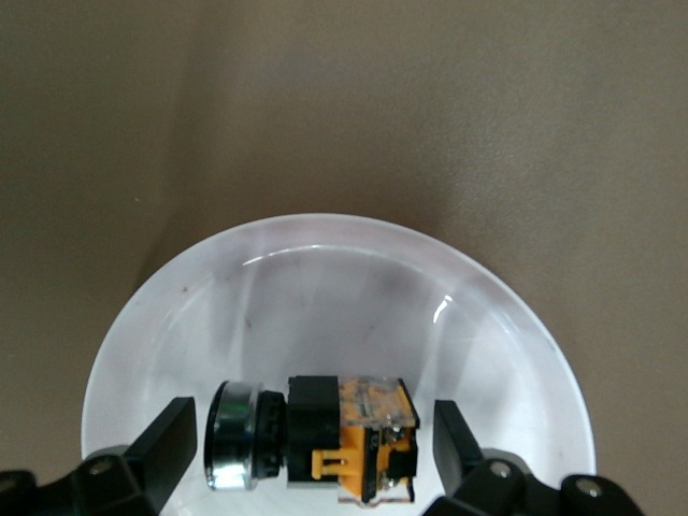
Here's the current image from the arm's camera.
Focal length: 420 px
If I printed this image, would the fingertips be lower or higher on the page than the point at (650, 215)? lower
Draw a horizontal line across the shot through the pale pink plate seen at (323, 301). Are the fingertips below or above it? below
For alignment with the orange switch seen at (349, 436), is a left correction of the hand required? nope
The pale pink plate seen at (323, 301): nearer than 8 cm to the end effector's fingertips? yep
